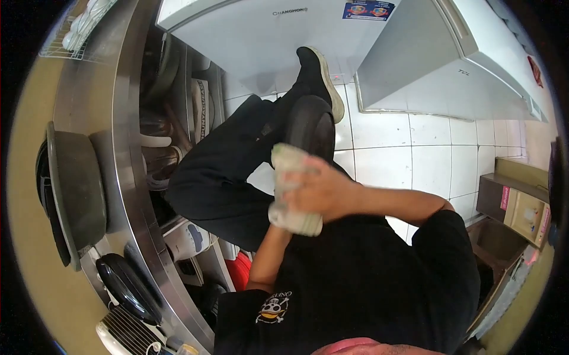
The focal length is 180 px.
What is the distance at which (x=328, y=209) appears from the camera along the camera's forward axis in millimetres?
309

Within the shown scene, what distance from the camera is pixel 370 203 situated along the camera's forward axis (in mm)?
305

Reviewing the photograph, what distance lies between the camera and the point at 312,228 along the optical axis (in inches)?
12.20

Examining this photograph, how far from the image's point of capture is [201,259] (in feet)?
2.232

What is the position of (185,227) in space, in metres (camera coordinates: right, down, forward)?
(-0.336, 0.150, 0.543)

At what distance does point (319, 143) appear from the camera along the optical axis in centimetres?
32.7

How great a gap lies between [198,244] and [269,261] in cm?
33.8

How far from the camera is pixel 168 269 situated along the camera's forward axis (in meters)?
0.379

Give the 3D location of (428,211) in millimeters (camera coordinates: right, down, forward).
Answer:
(299, 57, 283)

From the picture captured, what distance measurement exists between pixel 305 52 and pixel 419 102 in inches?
32.10

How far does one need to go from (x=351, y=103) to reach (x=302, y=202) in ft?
2.703

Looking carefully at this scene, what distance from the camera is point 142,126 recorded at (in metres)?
0.502

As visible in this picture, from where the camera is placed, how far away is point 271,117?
42.7 centimetres

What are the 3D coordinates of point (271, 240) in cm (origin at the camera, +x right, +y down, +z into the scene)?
(-2.7, 12.8, 39.8)

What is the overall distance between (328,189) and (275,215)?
10.4cm

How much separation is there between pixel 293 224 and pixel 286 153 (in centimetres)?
12.8

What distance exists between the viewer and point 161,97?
0.509 meters

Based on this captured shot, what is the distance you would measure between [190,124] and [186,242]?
1.392 ft
